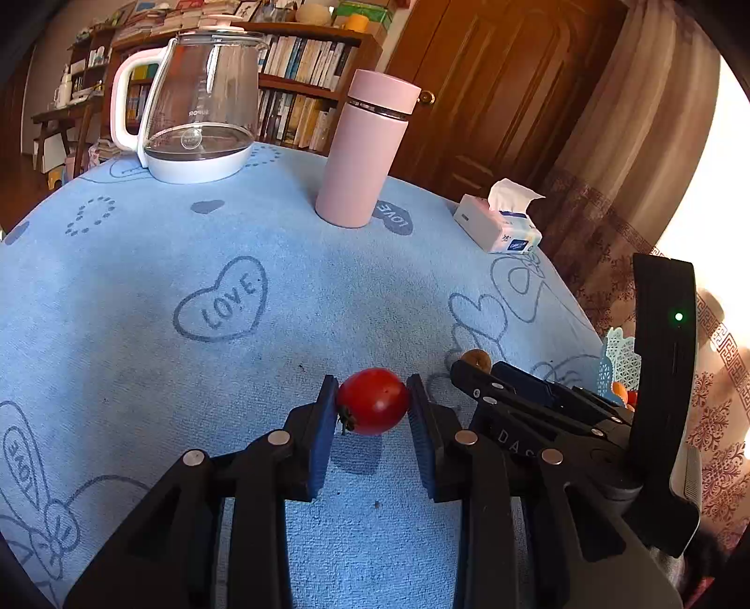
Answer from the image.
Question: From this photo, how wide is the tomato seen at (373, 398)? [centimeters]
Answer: 2.8

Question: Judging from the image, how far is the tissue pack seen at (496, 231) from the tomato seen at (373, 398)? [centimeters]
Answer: 33.8

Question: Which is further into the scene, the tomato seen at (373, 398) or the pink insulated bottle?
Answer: pink insulated bottle

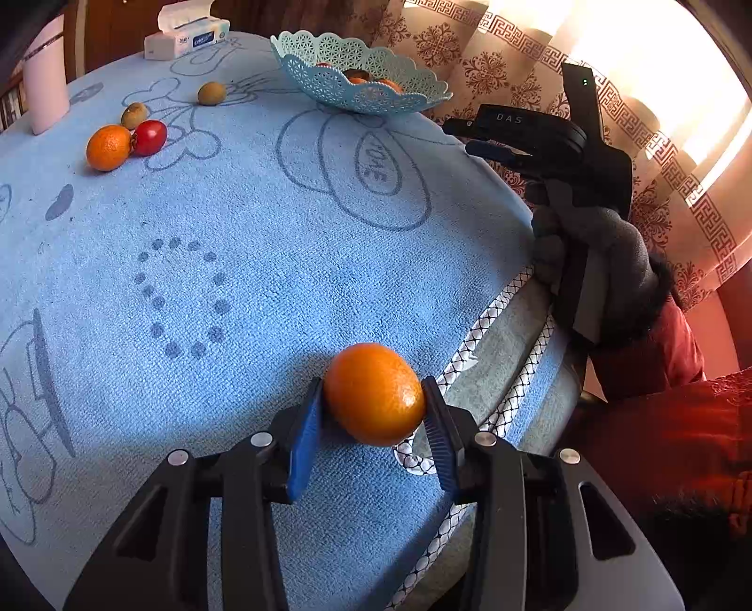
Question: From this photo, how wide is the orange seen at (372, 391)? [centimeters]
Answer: 4.1

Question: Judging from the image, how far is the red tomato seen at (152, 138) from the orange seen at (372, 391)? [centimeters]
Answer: 22.5

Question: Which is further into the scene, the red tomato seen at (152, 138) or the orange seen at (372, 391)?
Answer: red tomato

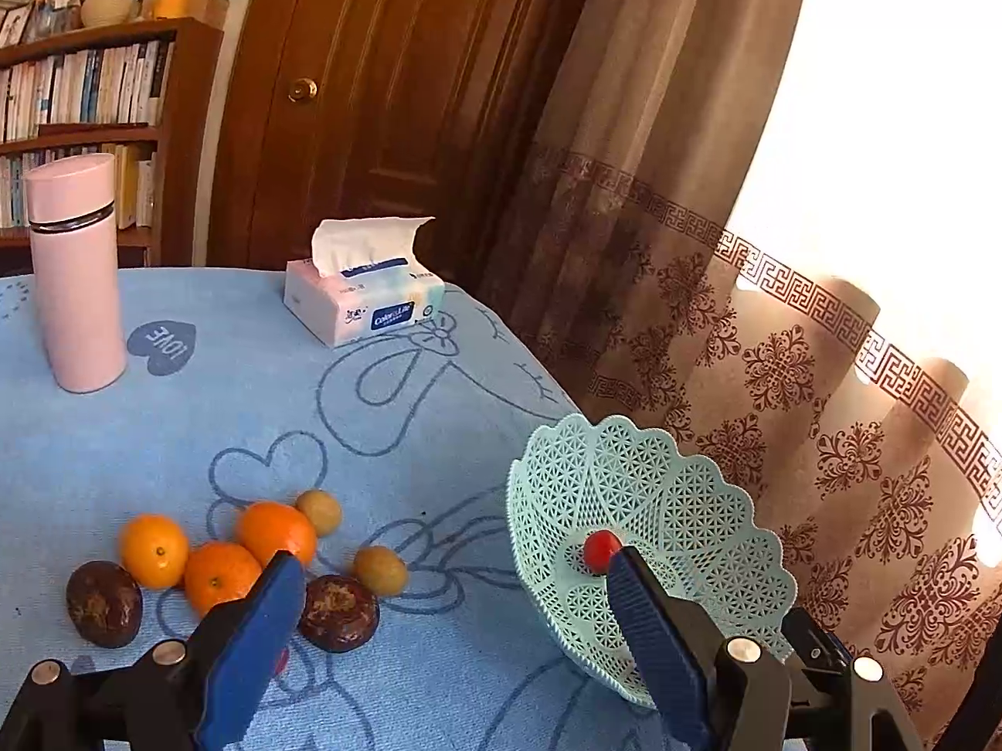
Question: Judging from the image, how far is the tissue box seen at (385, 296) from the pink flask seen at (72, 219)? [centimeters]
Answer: 26.5

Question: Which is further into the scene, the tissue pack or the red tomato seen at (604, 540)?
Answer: tissue pack

